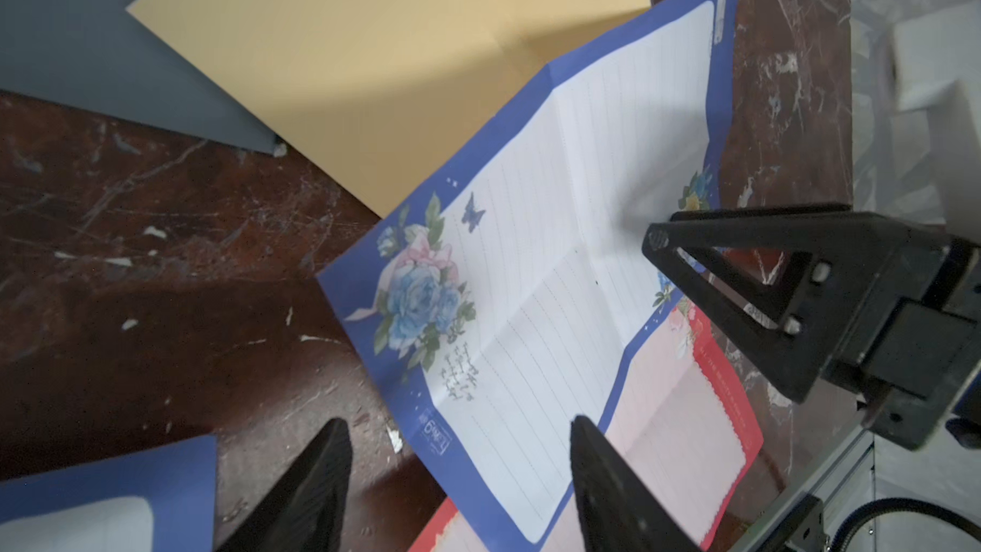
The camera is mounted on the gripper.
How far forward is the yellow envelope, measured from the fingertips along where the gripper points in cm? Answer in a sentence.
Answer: I'd say 9.7 centimetres.
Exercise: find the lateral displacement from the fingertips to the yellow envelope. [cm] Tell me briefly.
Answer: Close to 3.3 centimetres left.
